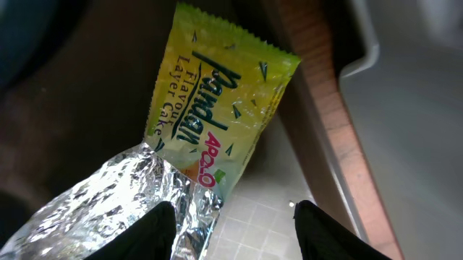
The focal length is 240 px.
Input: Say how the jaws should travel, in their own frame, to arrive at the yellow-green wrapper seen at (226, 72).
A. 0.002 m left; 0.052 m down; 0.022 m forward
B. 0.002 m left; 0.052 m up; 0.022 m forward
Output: B
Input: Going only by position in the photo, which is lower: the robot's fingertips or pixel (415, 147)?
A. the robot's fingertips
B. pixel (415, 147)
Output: A
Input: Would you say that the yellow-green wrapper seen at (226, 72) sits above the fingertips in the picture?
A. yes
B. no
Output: A
